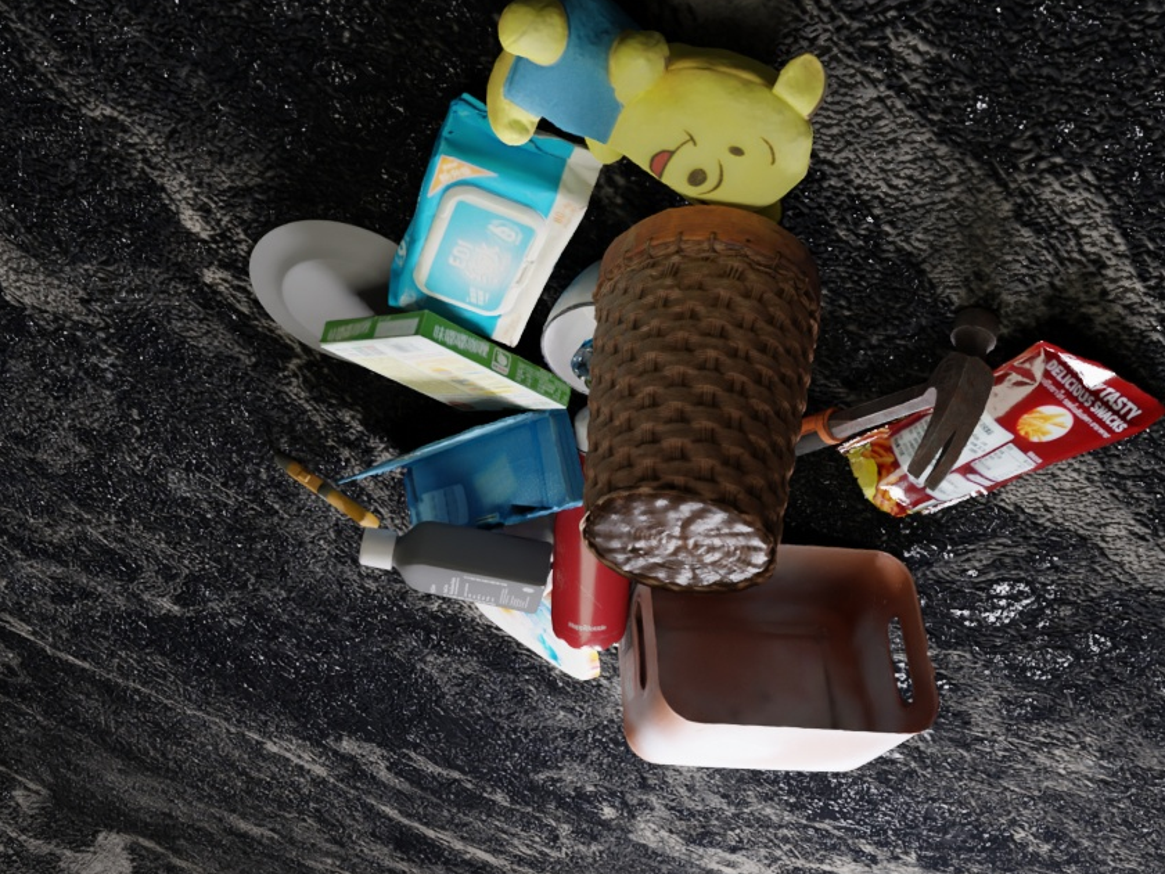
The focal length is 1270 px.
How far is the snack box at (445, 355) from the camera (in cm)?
104.9
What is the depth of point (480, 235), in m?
0.90
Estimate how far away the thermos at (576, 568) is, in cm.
116.0
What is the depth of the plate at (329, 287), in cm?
108.4
